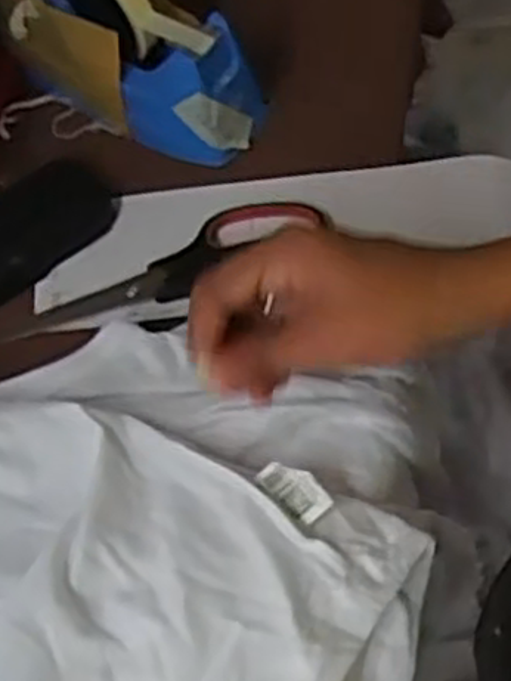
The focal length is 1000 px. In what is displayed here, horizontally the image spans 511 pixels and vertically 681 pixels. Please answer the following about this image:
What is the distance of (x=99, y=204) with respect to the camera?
0.576 m

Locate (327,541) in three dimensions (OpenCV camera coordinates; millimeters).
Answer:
(32, 89, 436)

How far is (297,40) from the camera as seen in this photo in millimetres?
684

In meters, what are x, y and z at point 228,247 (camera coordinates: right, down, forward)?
(-0.014, -0.050, 0.552)

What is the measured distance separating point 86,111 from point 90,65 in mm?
43

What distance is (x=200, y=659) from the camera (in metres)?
0.415

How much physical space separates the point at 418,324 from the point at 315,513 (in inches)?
4.03

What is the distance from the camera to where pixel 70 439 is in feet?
1.517

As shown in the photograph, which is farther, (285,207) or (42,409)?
(285,207)

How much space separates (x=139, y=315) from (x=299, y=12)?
259 millimetres

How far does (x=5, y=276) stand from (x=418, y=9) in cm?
35.0

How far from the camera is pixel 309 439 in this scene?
1.583ft

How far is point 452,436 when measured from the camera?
866 mm

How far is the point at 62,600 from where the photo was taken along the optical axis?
0.426 metres

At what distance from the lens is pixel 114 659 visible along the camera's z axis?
42.0 cm

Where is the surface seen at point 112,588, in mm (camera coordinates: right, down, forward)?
(-60, 106, 432)

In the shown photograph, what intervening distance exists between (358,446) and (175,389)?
94 millimetres

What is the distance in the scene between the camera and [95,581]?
43.3 cm

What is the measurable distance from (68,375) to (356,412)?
141 millimetres
